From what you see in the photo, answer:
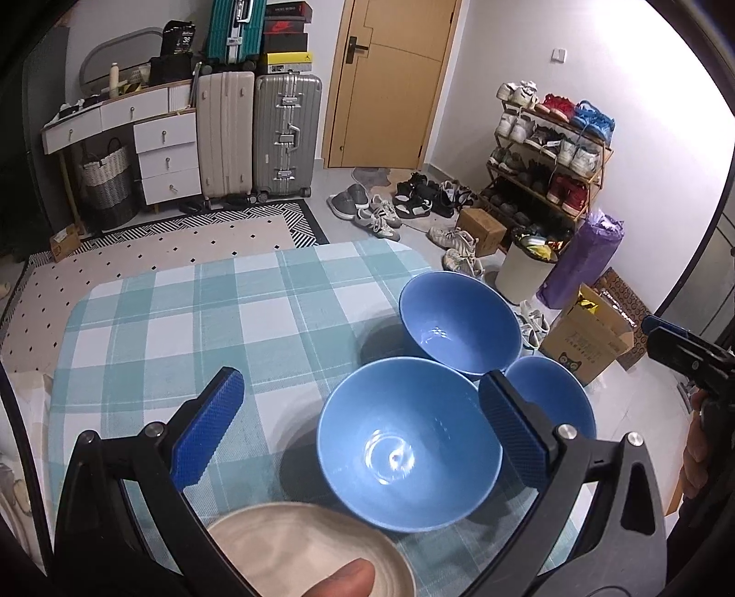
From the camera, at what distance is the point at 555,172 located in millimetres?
1362

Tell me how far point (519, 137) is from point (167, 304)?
198.9 cm

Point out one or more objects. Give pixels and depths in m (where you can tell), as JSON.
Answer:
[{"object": "cream plate", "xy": [299, 546]}, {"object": "checked tablecloth", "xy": [193, 321], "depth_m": 0.423}, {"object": "cardboard box", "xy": [587, 340], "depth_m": 1.009}]

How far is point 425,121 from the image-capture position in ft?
8.011

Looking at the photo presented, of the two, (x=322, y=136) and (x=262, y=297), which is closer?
(x=262, y=297)

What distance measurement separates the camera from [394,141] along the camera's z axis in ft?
8.234

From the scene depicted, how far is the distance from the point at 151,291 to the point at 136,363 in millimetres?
166

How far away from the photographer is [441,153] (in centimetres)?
268.1

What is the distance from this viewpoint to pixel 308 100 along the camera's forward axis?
143.9cm

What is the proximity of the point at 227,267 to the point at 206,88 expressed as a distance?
1405mm

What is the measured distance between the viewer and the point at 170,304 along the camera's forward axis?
43.7 centimetres

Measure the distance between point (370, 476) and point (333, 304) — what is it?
306 mm

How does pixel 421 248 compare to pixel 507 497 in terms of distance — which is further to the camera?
pixel 421 248

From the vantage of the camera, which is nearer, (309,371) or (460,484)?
(460,484)

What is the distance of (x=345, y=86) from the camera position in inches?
76.98

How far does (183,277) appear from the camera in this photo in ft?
1.605

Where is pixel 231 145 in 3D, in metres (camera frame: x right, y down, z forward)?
(-0.801, -0.888, 1.470)

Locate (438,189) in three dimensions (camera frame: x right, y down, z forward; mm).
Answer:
(653, -809, 2157)
